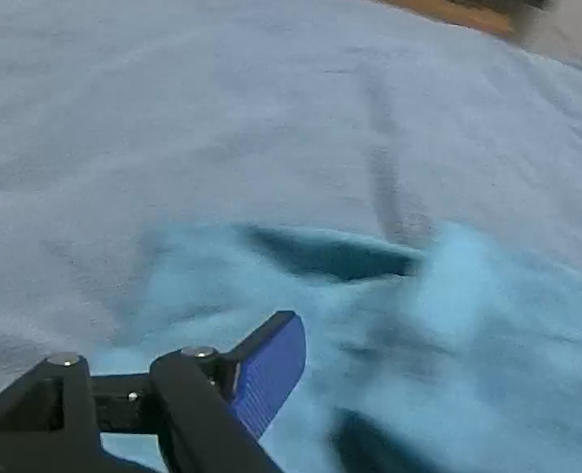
[request] Tell me the distance between the camera and the spot at column 575, row 84. A rough figure will do.
[reply] Depth: 84 centimetres.
[request] Which is further into the scene, the spot at column 334, row 416 or the spot at column 50, row 38?
[reply] The spot at column 50, row 38, by depth.
[request] What's the camera's distance to the spot at column 134, row 181? A rough figure will do.
[reply] It's 41 centimetres away.
[request] Let me know the depth of the spot at column 433, row 172. A rough figure will do.
[reply] The camera is 51 centimetres from the spot at column 433, row 172.
[request] Of the two, the spot at column 116, row 142 and the spot at column 34, row 304, which one is farther back?
[reply] The spot at column 116, row 142 is deeper.
